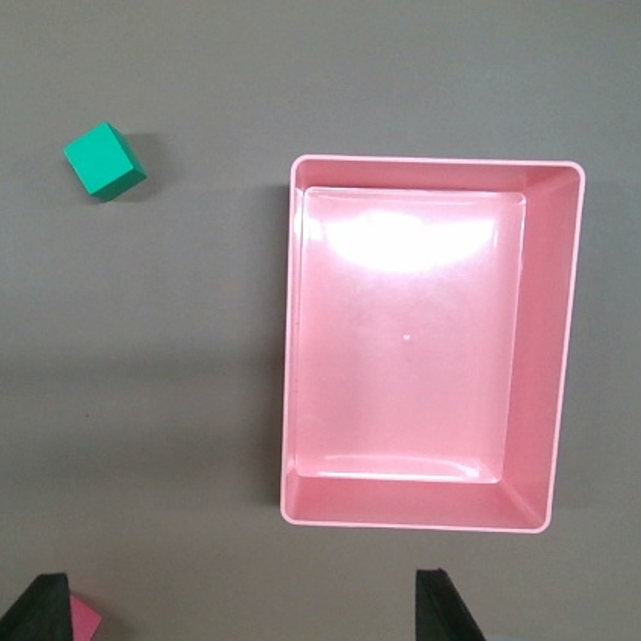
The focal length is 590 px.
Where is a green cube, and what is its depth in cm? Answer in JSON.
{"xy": [103, 159], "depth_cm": 53.4}
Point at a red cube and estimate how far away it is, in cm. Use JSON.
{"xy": [84, 631], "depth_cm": 63.4}
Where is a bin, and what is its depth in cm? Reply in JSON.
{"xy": [552, 350], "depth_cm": 52.7}
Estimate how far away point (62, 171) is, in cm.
58.6
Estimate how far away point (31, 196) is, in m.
0.591
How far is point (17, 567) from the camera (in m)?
0.658
